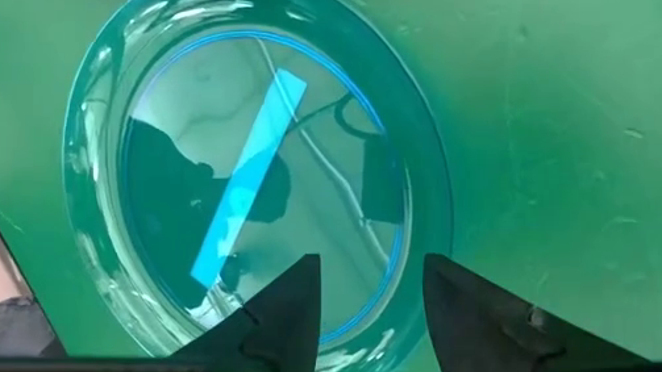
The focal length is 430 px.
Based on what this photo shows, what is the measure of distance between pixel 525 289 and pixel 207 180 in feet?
0.375

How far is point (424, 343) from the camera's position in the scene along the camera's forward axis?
0.141 m

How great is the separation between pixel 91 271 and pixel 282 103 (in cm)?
12.8

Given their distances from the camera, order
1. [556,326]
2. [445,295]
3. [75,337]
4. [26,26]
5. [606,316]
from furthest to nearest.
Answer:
1. [75,337]
2. [26,26]
3. [606,316]
4. [445,295]
5. [556,326]

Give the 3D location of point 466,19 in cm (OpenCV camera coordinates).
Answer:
(3.7, -4.5, 11.7)

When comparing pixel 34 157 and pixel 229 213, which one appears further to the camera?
pixel 34 157

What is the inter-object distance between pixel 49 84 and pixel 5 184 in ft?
0.219

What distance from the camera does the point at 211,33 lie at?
0.147m

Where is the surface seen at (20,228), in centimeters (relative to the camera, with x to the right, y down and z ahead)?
(-16.0, 2.2, 21.8)

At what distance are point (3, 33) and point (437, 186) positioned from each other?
0.664 ft

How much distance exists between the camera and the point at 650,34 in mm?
102

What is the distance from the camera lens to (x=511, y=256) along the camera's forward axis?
0.409 feet

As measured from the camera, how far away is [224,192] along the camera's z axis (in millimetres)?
160

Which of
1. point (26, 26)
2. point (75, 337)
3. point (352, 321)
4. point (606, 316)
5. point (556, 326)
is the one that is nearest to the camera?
point (556, 326)

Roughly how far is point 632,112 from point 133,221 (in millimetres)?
179

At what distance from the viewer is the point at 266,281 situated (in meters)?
0.160

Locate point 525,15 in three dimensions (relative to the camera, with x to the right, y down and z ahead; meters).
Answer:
(0.050, -0.044, 0.112)

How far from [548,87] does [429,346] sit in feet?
0.285

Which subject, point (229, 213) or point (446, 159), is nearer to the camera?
point (446, 159)

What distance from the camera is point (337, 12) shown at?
0.424ft

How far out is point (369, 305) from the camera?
0.478 ft

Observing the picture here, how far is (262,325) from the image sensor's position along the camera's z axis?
6.8 cm
